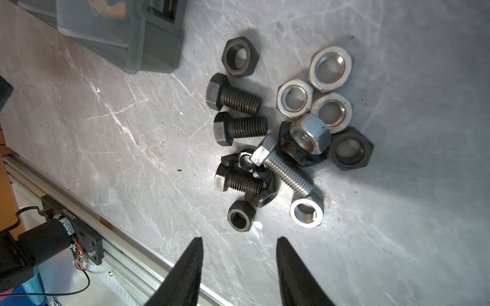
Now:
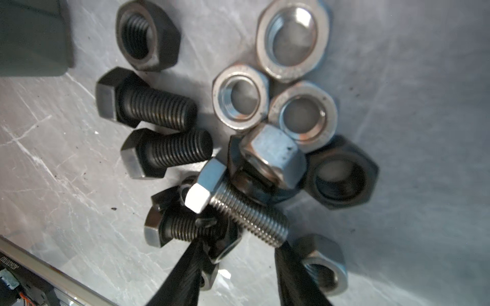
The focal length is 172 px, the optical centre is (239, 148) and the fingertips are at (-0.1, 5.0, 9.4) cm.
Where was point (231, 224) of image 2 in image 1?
[273, 180]
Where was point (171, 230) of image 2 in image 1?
[231, 182]
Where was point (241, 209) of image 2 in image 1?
[284, 168]
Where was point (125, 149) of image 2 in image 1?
[216, 122]
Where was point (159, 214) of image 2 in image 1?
[226, 168]
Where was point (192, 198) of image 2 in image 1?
[257, 155]
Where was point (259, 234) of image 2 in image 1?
[292, 186]
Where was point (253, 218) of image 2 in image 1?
[291, 174]
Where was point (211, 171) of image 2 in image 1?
[270, 140]
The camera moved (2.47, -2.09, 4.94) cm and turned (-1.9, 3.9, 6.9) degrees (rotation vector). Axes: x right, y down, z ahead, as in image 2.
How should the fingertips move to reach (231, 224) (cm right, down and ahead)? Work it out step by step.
Same point in image 1: (273, 180)
Lens distortion: small
With the camera's turn undone = (273, 180) rotated by (1.9, -3.9, -6.9) degrees = (264, 170)
Disparity in y = 170 − 224 = -54 px
Pixels from centre = 170 − 148 = 22 px
Depth = (focal length × move down − pixels from centre × move ahead) ÷ disparity = (172 × (-2.09) − 22 × 4.94) ÷ (-54) = (-359.48 − 108.68) ÷ (-54) = -468.16 ÷ (-54) = 8.7 cm
Right of the camera ≈ -0.4 cm
Down from the camera ≈ 3.6 cm
Offset = (right, down, depth) − fingertips = (-0.4, 3.6, 8.7) − (-0.1, 5.0, 9.4) = (-0.3, -1.4, -0.7) cm
If I closed now, would that point be between the fingertips? maybe
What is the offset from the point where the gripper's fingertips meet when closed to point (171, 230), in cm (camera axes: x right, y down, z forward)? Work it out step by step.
Same point in image 1: (231, 182)
Lens distortion: small
With the camera's turn undone = (231, 182) rotated by (1.9, -3.9, -6.9) degrees = (223, 178)
Disparity in x = 223 − 171 = 52 px
Pixels from centre = 223 − 239 = -16 px
Depth = (focal length × move right − pixels from centre × move ahead) ÷ disparity = (172 × 2.47 − (-16) × 4.94) ÷ 52 = (424.84 − (-79.04)) ÷ 52 = 503.88 ÷ 52 = 9.7 cm
Right of the camera ≈ -3.8 cm
Down from the camera ≈ 4.3 cm
Offset = (right, down, depth) − fingertips = (-3.8, 4.3, 9.7) − (-0.1, 5.0, 9.4) = (-3.7, -0.7, 0.3) cm
If I closed now, would that point be between the fingertips? maybe
